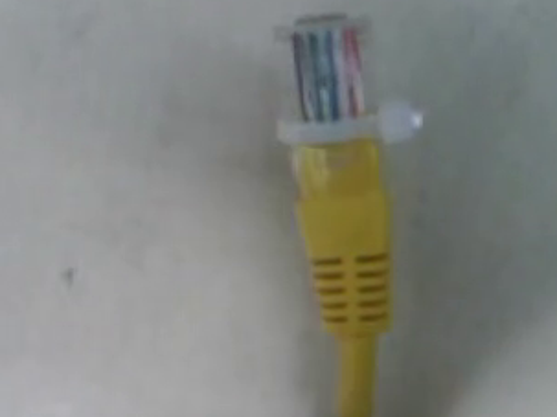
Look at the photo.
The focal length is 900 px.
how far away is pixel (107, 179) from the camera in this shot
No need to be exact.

13 cm

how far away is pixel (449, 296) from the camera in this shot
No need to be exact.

13 cm

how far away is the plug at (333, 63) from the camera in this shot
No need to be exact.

11 cm

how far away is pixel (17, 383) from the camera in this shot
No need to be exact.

13 cm

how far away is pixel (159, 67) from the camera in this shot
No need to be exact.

13 cm

